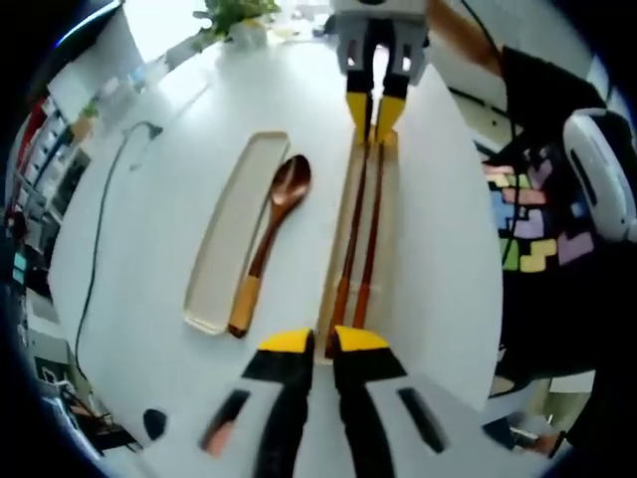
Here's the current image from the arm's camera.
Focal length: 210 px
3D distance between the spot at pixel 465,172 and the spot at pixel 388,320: 198 millimetres.
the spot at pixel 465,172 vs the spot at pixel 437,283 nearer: The spot at pixel 437,283.
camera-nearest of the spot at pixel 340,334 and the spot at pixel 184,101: The spot at pixel 340,334.
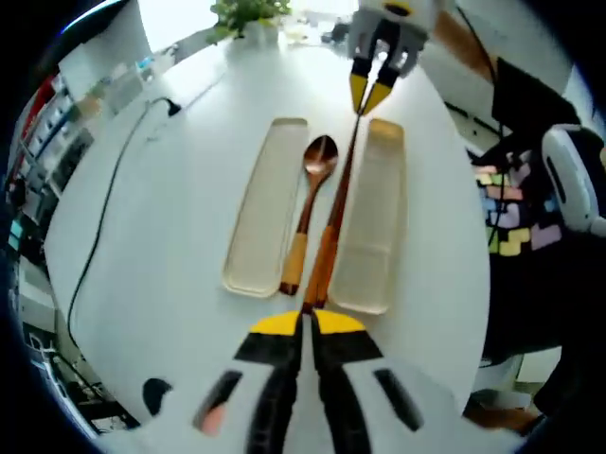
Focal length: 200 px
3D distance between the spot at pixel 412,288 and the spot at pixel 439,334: 58 millimetres.
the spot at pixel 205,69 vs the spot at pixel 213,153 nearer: The spot at pixel 213,153.
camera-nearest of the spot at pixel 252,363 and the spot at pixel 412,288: The spot at pixel 252,363.
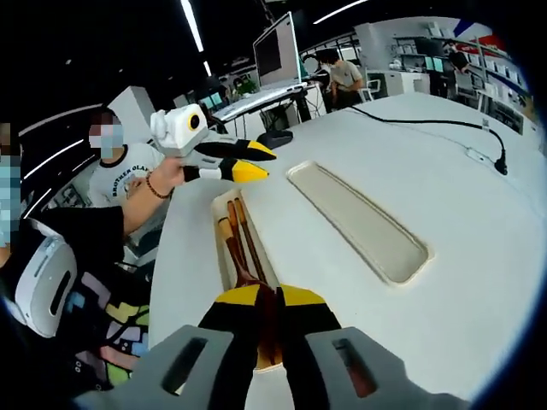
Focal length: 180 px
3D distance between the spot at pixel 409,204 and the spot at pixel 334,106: 2092 millimetres.
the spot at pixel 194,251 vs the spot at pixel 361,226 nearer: The spot at pixel 361,226.
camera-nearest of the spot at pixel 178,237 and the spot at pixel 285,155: The spot at pixel 178,237.
